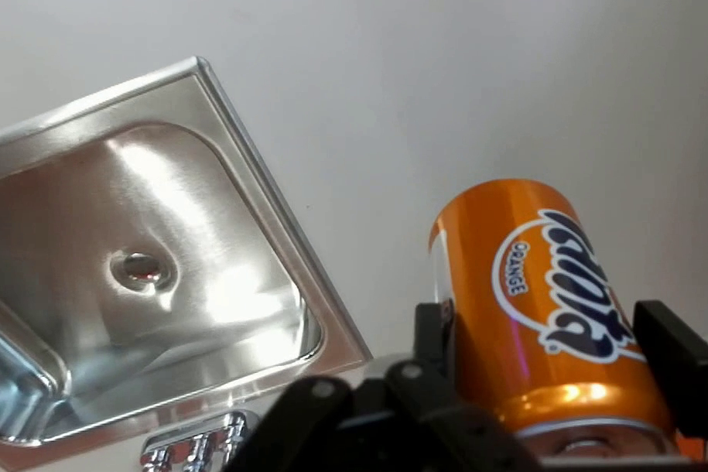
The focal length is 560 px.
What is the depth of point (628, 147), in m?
0.534
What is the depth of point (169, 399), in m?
0.667
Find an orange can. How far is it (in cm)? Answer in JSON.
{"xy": [553, 370], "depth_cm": 13.2}
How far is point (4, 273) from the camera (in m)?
0.649
